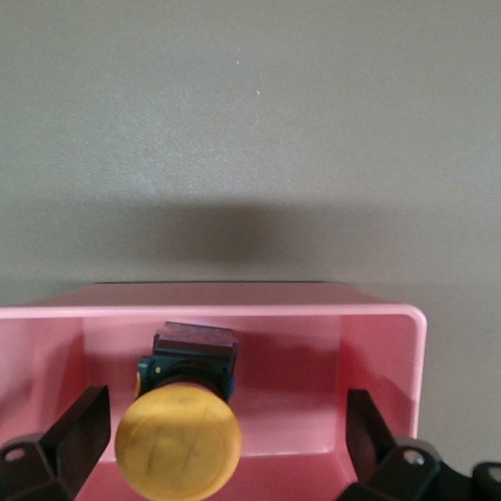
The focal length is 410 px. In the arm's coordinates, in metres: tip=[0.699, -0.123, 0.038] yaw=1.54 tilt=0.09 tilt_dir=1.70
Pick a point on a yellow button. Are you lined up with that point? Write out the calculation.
Yellow button: pixel (177, 446)
Where the gripper would land: (231, 399)
Gap right in the image ≈ -0.017 m
Gap up in the image ≈ 0.004 m
Image right, in the arm's axes = (cos(yaw), sin(yaw)) = (cos(1.54), sin(1.54)) = (0.031, 1.000)
Image up, in the arm's axes = (-sin(yaw), cos(yaw)) = (-1.000, 0.031)
Move = gap right · image right + gap up · image up = -0.017 · (0.031, 1.000) + 0.004 · (-1.000, 0.031) = (-0.005, -0.017) m
Goal = tip + move = (0.699, -0.123) + (-0.005, -0.017) = (0.694, -0.140) m
Distance to move = √((-0.005)² + (-0.017)²) = 0.018 m
Lined up (within 0.02 m)? 0.018 < 0.02, so yes
